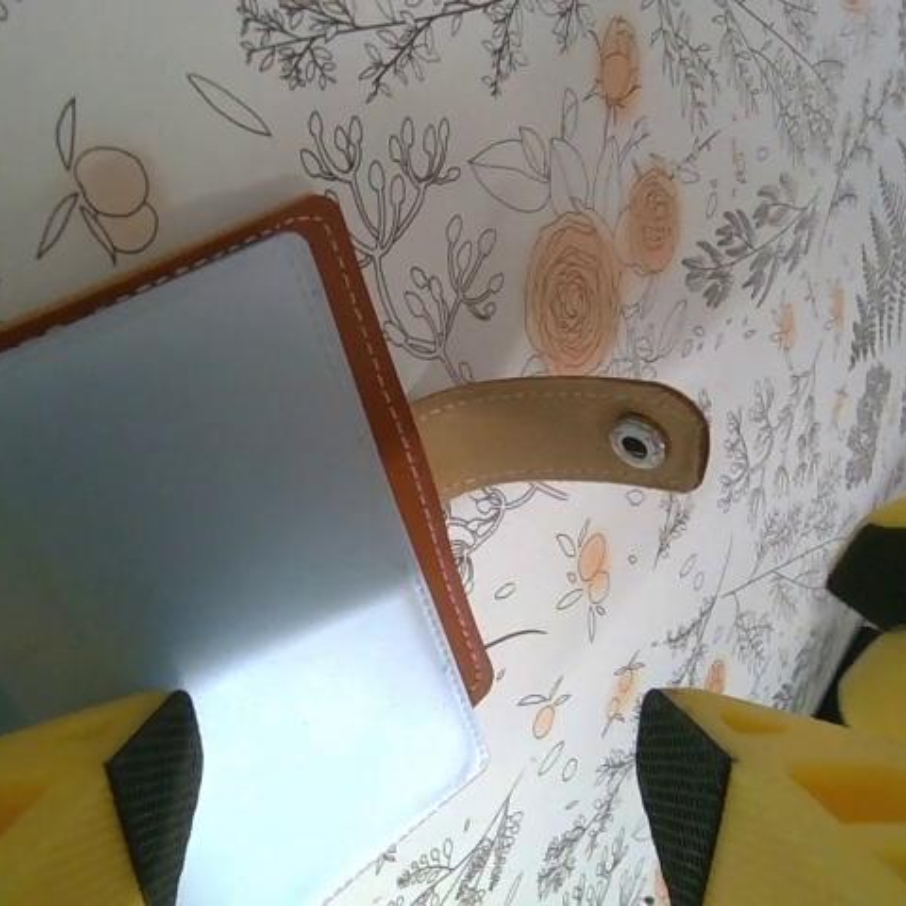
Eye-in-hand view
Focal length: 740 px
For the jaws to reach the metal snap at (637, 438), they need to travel 3.7 centimeters to the right, 2.1 centimeters up and 4.2 centimeters forward.
